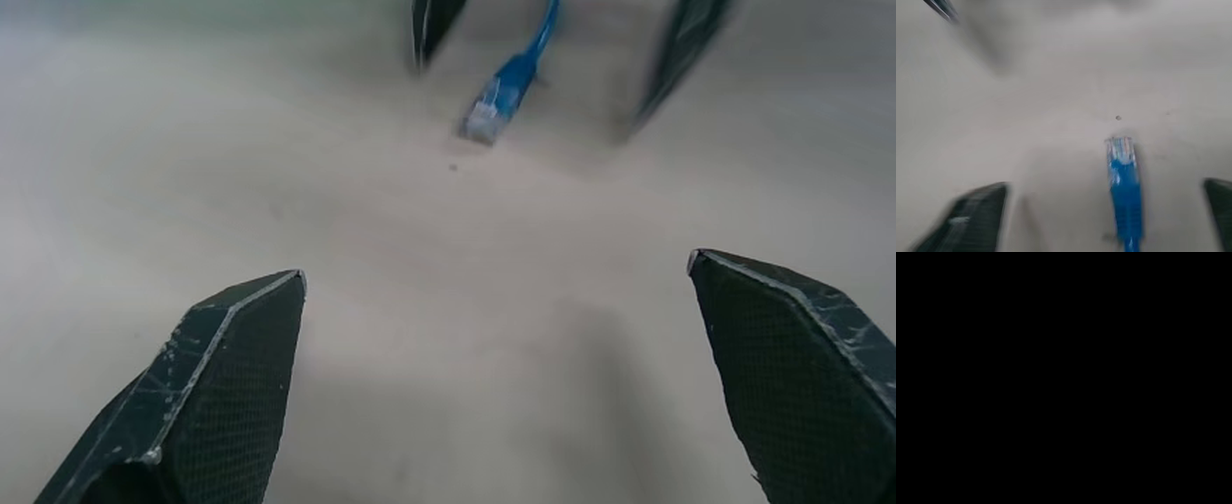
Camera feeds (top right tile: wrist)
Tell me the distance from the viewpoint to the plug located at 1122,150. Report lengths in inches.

Roughly 4.5 in from the viewpoint.

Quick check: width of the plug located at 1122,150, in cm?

Close to 1.1 cm.

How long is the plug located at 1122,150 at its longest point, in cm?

around 4.2 cm

